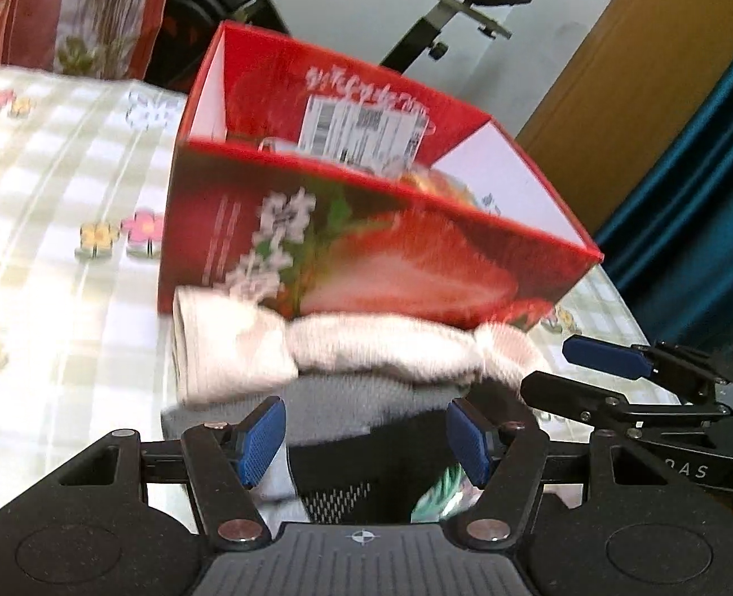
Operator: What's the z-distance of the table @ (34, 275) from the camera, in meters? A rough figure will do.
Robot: About 0.22 m from the camera.
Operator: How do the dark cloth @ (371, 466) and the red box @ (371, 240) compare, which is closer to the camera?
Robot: Looks like the dark cloth.
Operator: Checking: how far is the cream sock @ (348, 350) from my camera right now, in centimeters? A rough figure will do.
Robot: 24 cm, roughly.
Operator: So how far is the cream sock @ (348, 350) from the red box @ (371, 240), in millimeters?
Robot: Straight line: 63 mm.
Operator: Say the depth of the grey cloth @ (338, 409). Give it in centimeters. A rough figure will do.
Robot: 23 cm or so.
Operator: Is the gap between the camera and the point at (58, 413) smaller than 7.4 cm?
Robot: no
